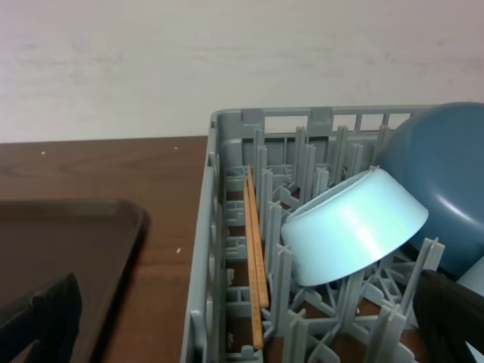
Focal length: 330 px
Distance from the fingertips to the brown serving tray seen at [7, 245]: 37 centimetres.
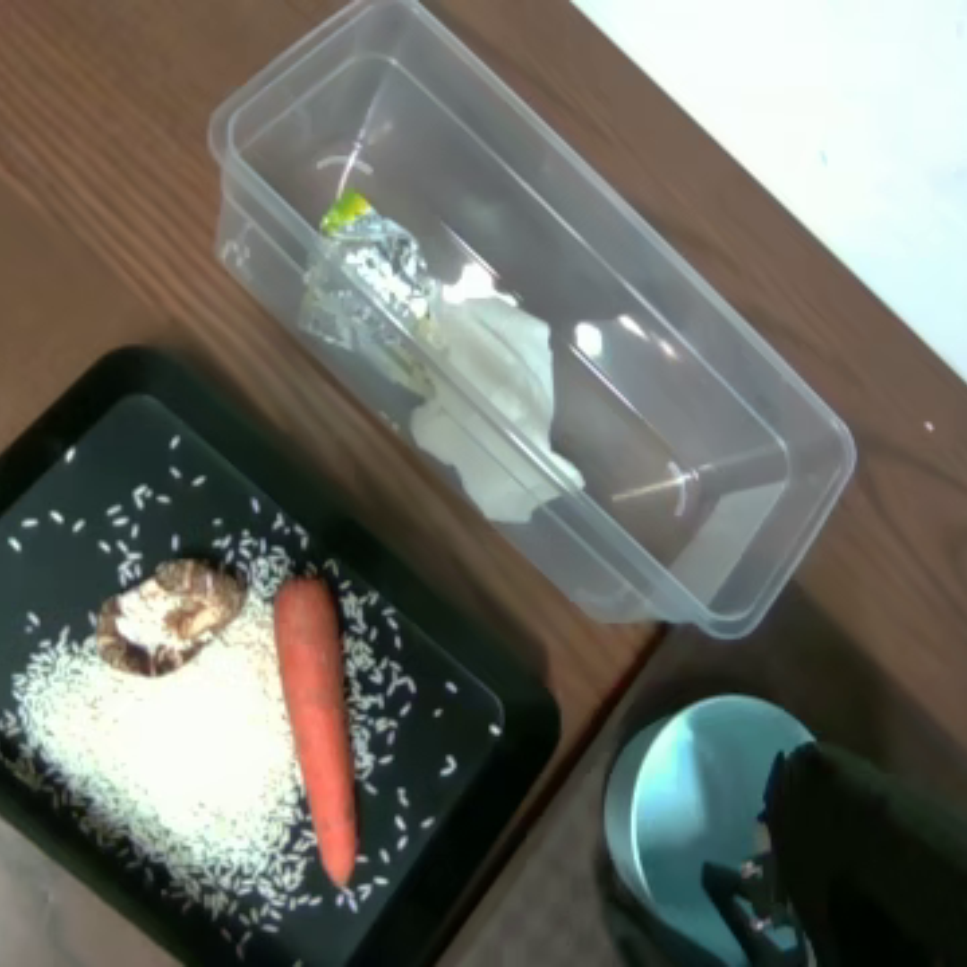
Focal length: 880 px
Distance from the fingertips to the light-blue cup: 40 centimetres.
